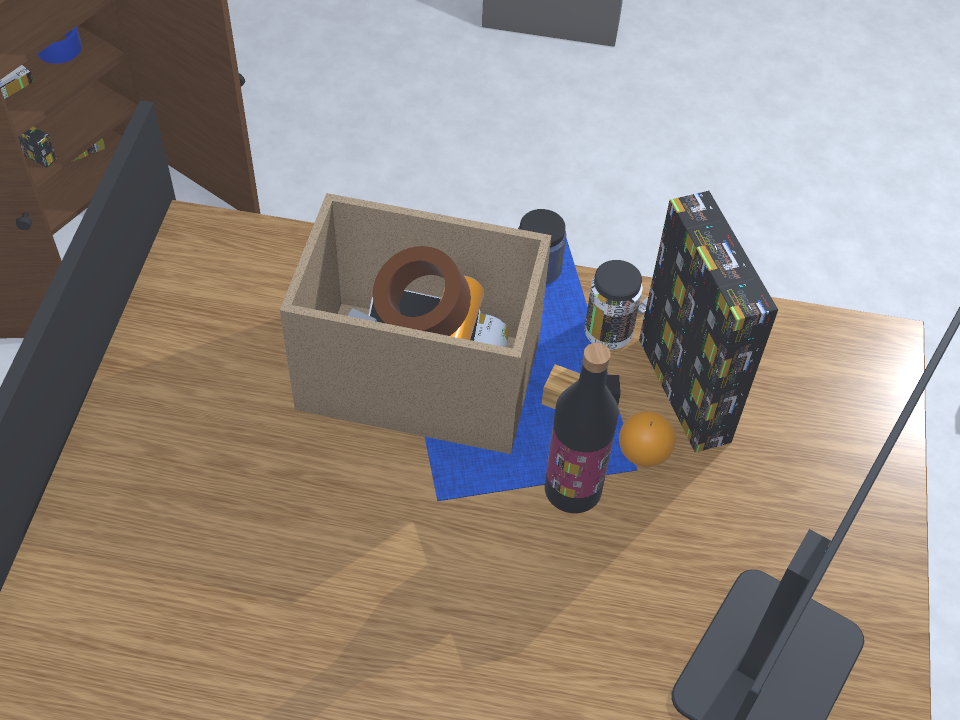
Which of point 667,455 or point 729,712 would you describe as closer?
point 729,712

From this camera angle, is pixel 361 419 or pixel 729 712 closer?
pixel 729 712

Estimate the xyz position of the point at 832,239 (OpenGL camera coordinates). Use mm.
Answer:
(778, 266, -2889)

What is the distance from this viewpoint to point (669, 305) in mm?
1716

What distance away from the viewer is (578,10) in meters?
3.163

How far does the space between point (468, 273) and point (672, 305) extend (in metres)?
0.276

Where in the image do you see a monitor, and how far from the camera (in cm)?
(813, 641), 159.4 cm

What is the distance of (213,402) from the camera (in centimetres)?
178.1

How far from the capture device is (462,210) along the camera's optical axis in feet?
9.530

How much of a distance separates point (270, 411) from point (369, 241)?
0.267m

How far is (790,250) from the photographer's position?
9.404 ft

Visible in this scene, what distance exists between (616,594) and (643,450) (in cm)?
19.0

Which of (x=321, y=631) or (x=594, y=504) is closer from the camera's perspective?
(x=321, y=631)

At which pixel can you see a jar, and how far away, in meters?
[613,304], 1.764 meters

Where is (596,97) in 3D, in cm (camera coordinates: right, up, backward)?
(27.8, 62.7, -312.9)

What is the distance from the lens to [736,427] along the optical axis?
1737mm

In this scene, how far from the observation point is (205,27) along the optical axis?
2467mm

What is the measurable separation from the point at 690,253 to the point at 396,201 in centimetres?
140.1

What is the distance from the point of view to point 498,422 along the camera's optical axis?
169.0cm
